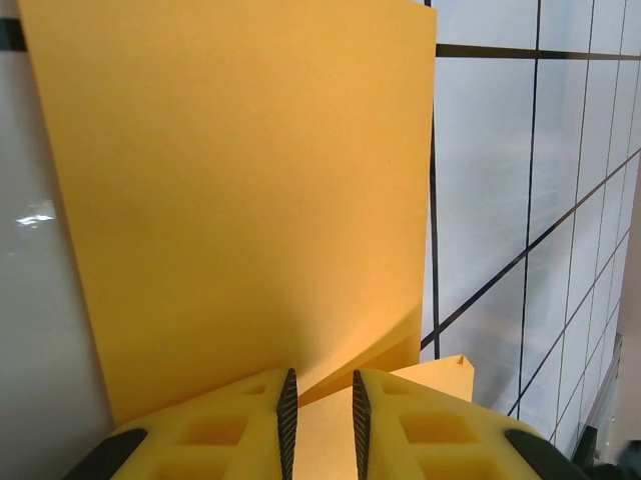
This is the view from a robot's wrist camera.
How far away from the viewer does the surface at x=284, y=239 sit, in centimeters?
8.6
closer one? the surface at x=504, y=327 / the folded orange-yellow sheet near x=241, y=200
folded orange-yellow sheet near x=241, y=200
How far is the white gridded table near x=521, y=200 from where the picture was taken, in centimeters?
19.9
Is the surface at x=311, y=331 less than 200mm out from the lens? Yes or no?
yes
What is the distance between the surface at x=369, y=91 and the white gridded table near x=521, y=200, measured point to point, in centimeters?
13.7
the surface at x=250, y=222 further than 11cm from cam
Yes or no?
no
